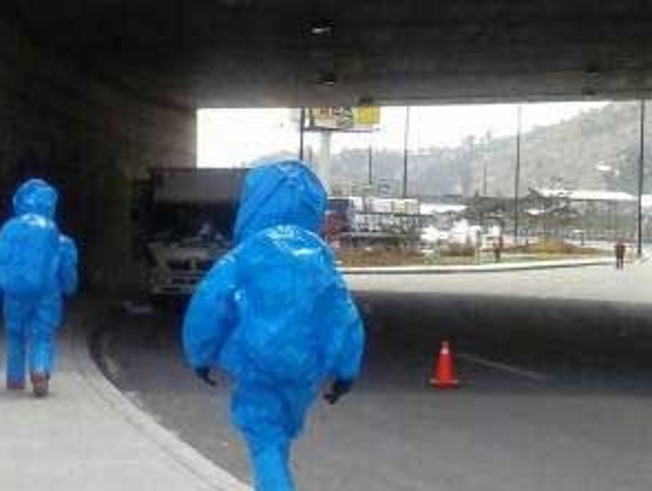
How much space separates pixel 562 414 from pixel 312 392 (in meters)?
7.51

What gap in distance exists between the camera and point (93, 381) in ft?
44.4

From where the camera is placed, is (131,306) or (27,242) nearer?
(27,242)

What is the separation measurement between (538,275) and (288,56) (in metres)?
29.1

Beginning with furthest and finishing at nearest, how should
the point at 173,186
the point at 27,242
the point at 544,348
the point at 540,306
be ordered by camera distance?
the point at 540,306, the point at 173,186, the point at 544,348, the point at 27,242

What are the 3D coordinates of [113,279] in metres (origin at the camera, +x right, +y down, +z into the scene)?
(-5.39, 0.87, 36.92)

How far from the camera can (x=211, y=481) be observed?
8518mm

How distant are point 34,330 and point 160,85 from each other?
24.4 m

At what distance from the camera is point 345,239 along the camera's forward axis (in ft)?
248

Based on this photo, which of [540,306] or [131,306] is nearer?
[131,306]

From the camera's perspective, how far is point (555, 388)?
52.5ft

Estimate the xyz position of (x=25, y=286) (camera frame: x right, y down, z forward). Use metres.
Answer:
(-2.40, 0.33, 11.62)

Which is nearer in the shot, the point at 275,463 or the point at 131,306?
the point at 275,463

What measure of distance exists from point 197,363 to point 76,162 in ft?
79.5

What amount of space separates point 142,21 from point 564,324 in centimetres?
975

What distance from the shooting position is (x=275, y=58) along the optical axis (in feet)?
99.6

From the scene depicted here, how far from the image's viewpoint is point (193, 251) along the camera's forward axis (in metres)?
26.6

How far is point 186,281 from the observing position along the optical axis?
26.7 metres

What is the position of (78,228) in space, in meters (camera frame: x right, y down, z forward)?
(-5.33, -0.36, 31.32)

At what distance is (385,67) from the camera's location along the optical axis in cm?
3193

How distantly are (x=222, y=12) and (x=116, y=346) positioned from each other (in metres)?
6.39

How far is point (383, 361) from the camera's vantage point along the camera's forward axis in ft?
62.2

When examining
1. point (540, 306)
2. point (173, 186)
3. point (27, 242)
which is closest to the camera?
point (27, 242)
